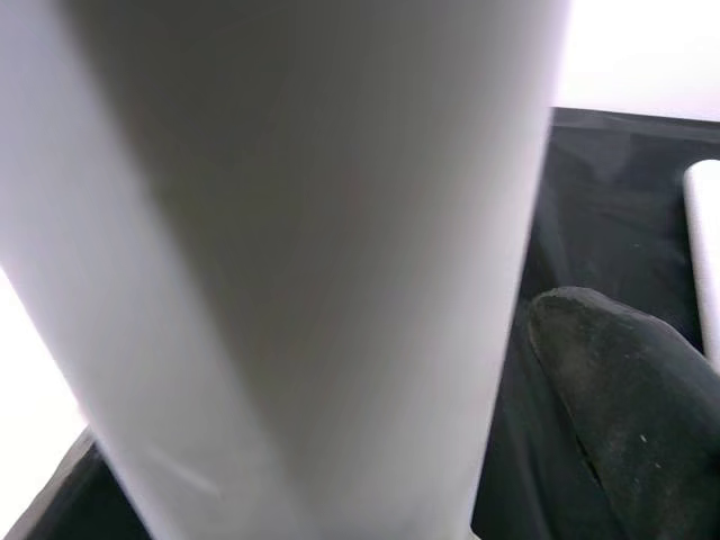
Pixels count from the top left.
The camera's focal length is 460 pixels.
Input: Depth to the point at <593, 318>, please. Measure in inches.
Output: 3.2 inches
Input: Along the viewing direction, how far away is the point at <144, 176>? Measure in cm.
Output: 14.8 centimetres
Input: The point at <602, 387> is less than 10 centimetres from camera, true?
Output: yes
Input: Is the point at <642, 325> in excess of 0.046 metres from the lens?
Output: yes
